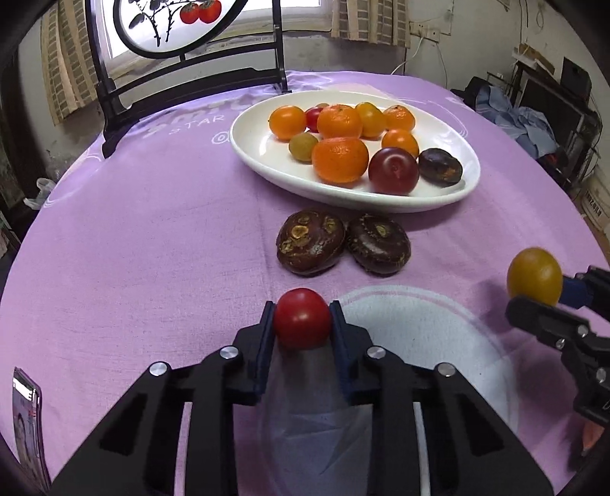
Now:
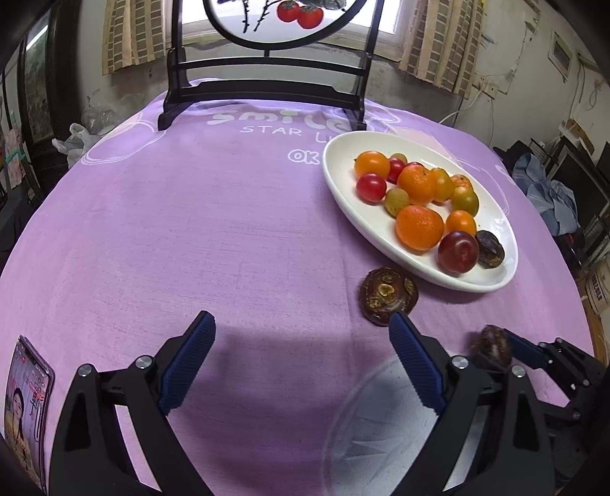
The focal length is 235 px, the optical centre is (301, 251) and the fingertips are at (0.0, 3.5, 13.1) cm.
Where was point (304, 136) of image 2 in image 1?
[227, 119]
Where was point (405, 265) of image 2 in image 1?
[331, 202]
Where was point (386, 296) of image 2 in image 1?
[300, 238]
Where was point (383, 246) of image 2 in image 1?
[301, 189]
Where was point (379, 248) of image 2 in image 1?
[298, 192]
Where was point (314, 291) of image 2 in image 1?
[229, 251]
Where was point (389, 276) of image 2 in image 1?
[307, 216]
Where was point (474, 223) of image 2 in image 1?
[412, 139]
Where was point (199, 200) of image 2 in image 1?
[131, 203]
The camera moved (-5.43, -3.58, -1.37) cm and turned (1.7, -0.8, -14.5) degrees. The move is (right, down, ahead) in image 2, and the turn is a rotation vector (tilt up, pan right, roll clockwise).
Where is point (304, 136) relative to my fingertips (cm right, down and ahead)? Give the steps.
Same point in image 1: (227, 119)
Lens distortion: too large to triangulate
Depth ≈ 30.1 cm
Right of the camera ≈ 0.4 cm
Down from the camera ≈ -16.1 cm
From the fingertips = (right, down, depth) − fingertips = (0.4, -16.1, 30.1) − (0.0, 3.5, 13.1) = (0.4, -19.6, 17.0) cm
Would closing now pinch that exact spot? no
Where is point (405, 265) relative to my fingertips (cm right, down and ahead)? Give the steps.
Same point in image 1: (331, 202)
Lens distortion: too large to triangulate
Depth ≈ 16.1 cm
Right of the camera ≈ 7.6 cm
Down from the camera ≈ 1.1 cm
From the fingertips = (right, down, depth) − fingertips = (7.6, 1.1, 16.1) − (0.0, 3.5, 13.1) = (7.6, -2.4, 3.0) cm
Would closing now pinch that exact spot? no
